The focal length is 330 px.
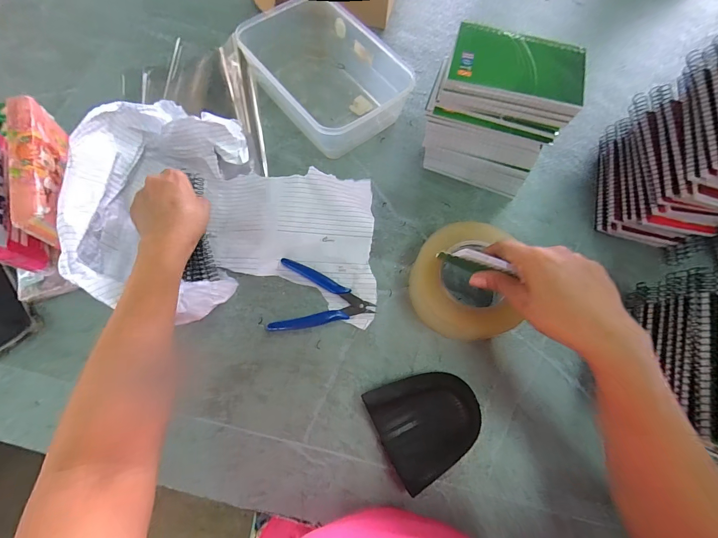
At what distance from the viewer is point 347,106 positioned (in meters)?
0.507

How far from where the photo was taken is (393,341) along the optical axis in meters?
0.386

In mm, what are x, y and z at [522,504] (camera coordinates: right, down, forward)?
(164, 237, 336)

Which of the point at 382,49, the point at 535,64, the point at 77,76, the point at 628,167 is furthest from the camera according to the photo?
the point at 77,76

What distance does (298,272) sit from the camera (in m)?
0.409

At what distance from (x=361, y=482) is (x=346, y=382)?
3.77 inches

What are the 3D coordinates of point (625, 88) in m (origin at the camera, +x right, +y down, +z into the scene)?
(0.434, -0.295, 0.542)

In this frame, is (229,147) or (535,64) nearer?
(535,64)

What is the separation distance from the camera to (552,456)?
350mm

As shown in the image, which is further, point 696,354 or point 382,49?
point 382,49

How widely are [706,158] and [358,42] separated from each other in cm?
44.3

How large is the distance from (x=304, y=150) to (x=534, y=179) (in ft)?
1.084

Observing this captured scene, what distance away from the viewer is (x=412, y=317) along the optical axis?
39.7cm

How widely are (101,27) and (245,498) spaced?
76.5cm

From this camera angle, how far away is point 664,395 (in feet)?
0.767

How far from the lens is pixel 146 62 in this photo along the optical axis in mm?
547

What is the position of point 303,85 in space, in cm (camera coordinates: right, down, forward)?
(-8.6, -28.2, 51.2)

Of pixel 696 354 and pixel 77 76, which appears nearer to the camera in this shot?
pixel 696 354

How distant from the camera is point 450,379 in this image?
36.5 cm

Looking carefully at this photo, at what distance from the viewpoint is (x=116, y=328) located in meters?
0.280

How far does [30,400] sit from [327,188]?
0.396 meters

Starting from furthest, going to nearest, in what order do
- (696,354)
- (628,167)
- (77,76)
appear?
1. (77,76)
2. (628,167)
3. (696,354)

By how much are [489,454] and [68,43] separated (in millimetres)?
871
